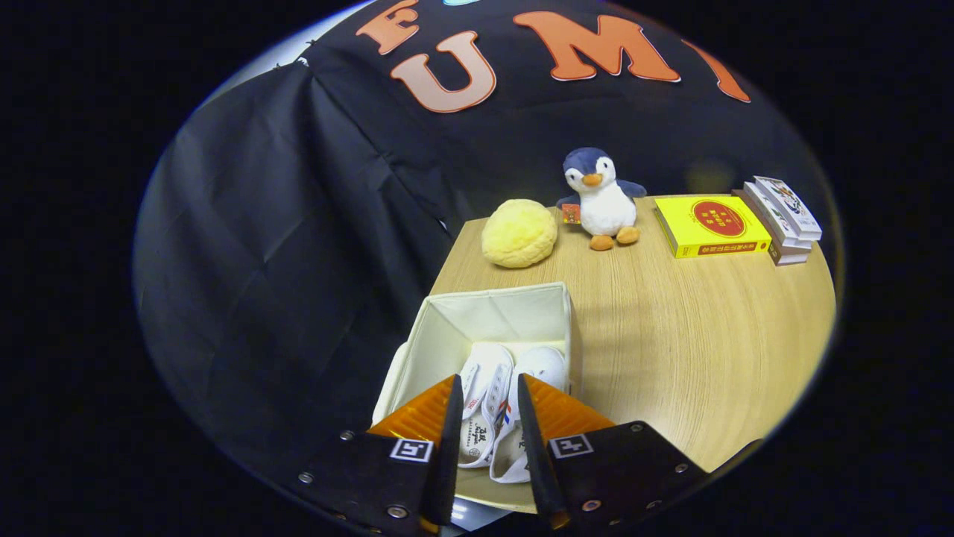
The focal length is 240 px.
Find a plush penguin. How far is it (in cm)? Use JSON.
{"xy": [604, 198], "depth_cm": 40.1}
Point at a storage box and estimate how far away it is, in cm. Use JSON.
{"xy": [518, 318], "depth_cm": 30.7}
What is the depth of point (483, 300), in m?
0.29
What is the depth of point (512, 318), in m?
0.31
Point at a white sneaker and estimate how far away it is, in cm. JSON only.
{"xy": [541, 362], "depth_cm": 30.1}
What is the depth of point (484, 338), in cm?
36.8
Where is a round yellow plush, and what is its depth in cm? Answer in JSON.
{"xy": [518, 237], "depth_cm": 45.1}
